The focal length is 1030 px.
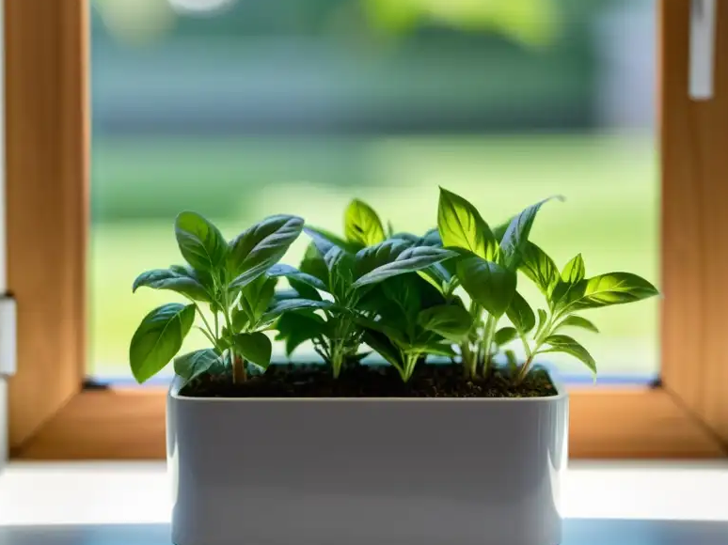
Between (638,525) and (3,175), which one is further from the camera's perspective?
(3,175)

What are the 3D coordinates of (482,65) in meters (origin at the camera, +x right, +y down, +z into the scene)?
(0.14, -0.24, 1.20)

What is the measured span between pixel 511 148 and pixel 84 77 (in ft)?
1.64

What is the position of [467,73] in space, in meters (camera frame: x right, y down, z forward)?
(0.12, -0.23, 1.20)

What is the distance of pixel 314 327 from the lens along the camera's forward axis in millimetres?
906

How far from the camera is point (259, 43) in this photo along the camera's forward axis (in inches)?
47.2

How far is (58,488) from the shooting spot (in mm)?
1084

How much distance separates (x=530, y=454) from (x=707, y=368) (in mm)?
442

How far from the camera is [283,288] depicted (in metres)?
1.19

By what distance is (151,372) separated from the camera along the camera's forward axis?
0.84 m

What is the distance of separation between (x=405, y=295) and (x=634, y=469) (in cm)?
44

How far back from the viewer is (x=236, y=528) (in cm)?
83

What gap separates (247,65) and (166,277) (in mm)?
441

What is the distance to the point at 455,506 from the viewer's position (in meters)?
0.83

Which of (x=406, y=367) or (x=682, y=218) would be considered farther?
(x=682, y=218)

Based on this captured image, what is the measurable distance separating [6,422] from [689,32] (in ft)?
2.94

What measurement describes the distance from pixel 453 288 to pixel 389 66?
0.40m

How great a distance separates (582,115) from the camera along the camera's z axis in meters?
1.20

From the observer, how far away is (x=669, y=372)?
1191 mm

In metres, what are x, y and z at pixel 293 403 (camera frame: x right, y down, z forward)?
(-0.06, 0.10, 0.83)
